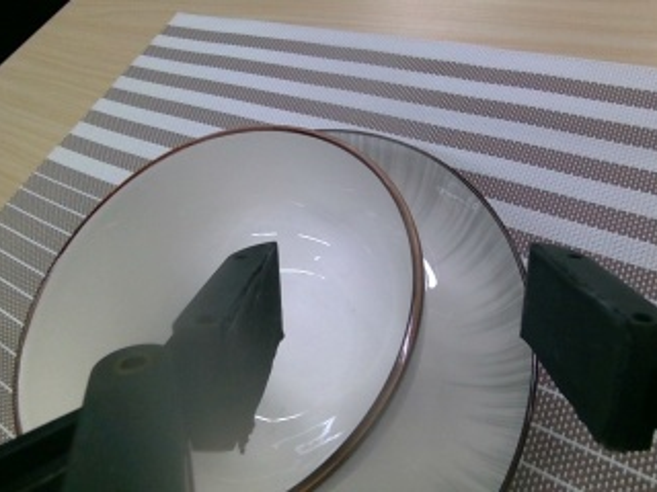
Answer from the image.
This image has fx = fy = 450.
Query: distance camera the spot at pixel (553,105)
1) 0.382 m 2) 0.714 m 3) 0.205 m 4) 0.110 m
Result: 3
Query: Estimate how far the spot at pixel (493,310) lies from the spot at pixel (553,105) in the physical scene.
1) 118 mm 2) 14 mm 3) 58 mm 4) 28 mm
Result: 1
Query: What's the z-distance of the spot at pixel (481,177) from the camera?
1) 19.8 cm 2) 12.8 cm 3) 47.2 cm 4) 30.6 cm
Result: 1
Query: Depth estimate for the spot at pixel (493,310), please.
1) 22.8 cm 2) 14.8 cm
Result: 2
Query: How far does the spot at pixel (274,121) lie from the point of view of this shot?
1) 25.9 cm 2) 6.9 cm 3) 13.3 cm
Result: 1
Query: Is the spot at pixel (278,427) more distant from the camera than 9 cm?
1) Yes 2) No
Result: 1
